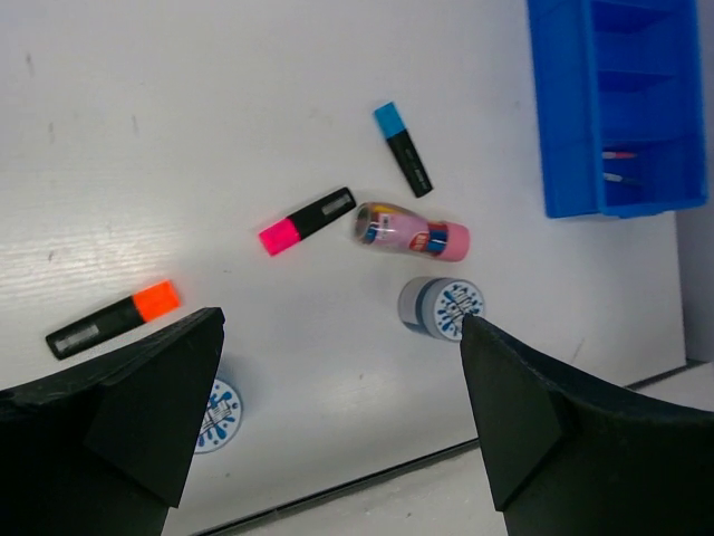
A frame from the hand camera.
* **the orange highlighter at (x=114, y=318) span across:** 2.6 cm
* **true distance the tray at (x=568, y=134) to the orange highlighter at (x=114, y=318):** 52.1 cm
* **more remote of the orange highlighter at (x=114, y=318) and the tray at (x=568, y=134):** The tray
